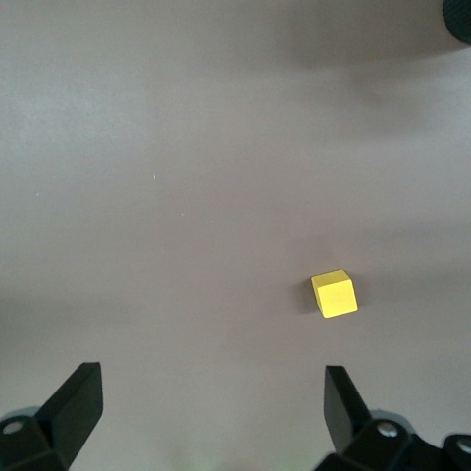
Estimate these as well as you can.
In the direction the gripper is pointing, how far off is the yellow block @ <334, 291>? approx. 0.363 m
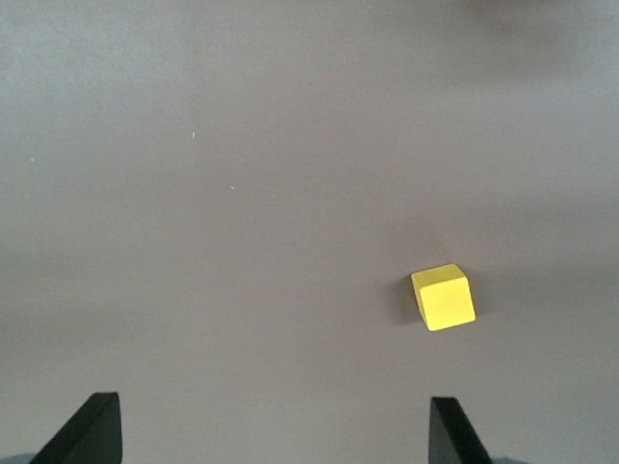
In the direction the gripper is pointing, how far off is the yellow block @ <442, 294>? approx. 0.363 m
